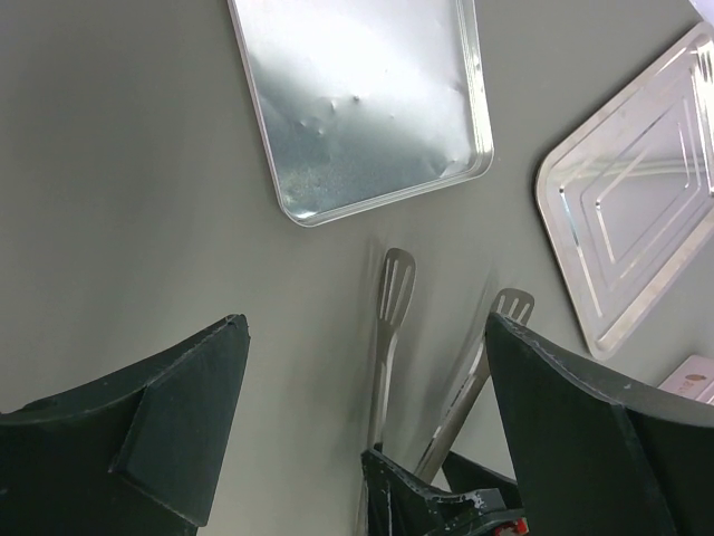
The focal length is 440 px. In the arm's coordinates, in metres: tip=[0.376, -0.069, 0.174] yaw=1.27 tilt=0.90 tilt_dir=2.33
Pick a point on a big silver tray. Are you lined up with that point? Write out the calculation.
Big silver tray: at (368, 86)
Where the gripper would land if lowered vertically: (243, 274)
Offset right in the picture ≈ 0.090 m
Offset up in the picture ≈ 0.127 m
Picture right, in the arm's axes = (cos(yaw), sin(yaw)) = (cos(1.27), sin(1.27)) = (0.296, 0.955)
Picture up, in the arm's axes = (-sin(yaw), cos(yaw)) = (-0.955, 0.296)
Move = offset right × picture right + offset up × picture up = 0.090 × (0.296, 0.955) + 0.127 × (-0.955, 0.296) = (-0.095, 0.124) m
Goal = tip + move = (0.376, -0.069) + (-0.095, 0.124) = (0.281, 0.055) m
Length of the move = √((-0.095)² + 0.124²) = 0.156 m
Lined up (within 0.02 m)? 0.156 ≥ 0.02, so no
